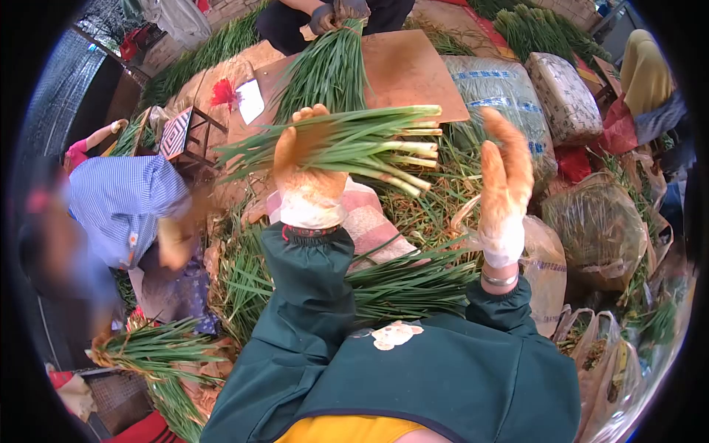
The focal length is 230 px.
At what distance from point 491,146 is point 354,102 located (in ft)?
1.337

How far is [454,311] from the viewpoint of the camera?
38.4cm

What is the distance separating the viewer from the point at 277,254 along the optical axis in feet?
0.761

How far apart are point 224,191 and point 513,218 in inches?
46.44

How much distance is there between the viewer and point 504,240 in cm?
21.3

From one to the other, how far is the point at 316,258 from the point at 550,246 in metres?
0.606

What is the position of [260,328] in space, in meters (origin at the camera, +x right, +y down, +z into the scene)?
(-0.142, 0.158, 0.283)

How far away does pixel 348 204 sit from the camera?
0.420m

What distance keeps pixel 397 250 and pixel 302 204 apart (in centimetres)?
24.8

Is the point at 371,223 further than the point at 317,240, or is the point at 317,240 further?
the point at 371,223

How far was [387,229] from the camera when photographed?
44.3cm

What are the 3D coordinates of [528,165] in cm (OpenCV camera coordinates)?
(18.1, -5.8, 18.4)

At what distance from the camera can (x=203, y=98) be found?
1.158 m

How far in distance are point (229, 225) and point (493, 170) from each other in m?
1.091

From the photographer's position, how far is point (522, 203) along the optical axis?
0.620 feet

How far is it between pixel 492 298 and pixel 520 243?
0.320ft

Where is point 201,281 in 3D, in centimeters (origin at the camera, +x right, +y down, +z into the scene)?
(-62.3, 24.6, 72.8)

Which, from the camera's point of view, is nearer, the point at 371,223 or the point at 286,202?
the point at 286,202

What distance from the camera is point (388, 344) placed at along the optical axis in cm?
24.2

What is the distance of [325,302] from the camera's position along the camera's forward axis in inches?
10.66
